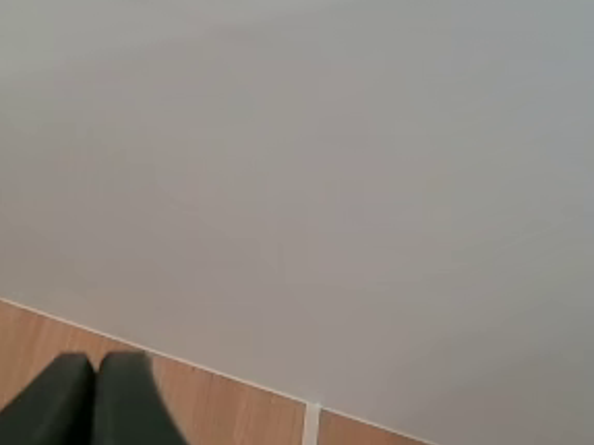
please estimate depth for pixel x=377, y=106
A) 94 cm B) 21 cm C) 45 cm D) 10 cm
Answer:
C)
How much farther than pixel x=437, y=230 is pixel x=340, y=359 from the camera?
A) 17 cm B) 6 cm C) 10 cm
Answer:
C)
Where along the depth axis is pixel x=191, y=25, counting from the camera?
A) 22 cm B) 42 cm
Answer:
B)
